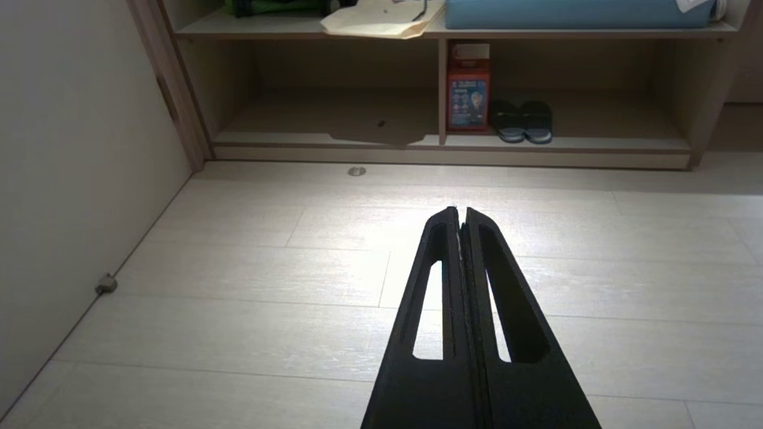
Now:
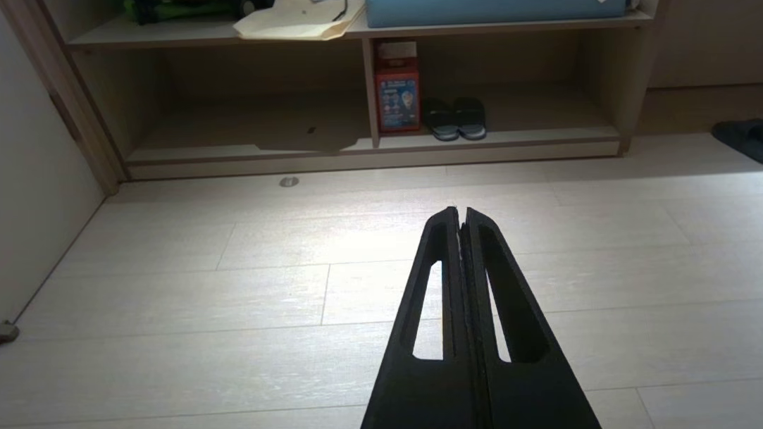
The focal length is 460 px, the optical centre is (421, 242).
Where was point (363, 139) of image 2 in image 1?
[431, 136]
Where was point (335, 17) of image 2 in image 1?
[415, 17]
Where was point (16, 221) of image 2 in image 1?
[121, 188]
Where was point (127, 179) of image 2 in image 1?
[212, 158]
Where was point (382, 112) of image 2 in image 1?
[451, 111]
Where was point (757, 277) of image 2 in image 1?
out of view
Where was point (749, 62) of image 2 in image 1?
out of view
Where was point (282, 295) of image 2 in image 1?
[345, 276]
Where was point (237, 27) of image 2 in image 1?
[323, 23]
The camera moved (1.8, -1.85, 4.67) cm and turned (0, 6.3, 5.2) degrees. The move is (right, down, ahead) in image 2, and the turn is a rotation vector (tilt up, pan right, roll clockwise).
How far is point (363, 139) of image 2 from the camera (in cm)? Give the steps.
In image 1: (431, 136)
Lens distortion: small
Without the rotation = (431, 136) rotated by (0, -6.3, -5.2) degrees = (371, 137)
Parallax in x = 371 - 363 = 8 px, too small to triangulate
Estimated depth: about 148.5 cm
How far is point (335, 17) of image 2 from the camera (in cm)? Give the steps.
In image 1: (415, 17)
Lens distortion: small
Without the rotation = (415, 17) rotated by (0, -6.3, -5.2) degrees = (344, 19)
Parallax in x = 344 - 335 = 9 px, too small to triangulate
Estimated depth: about 127.8 cm
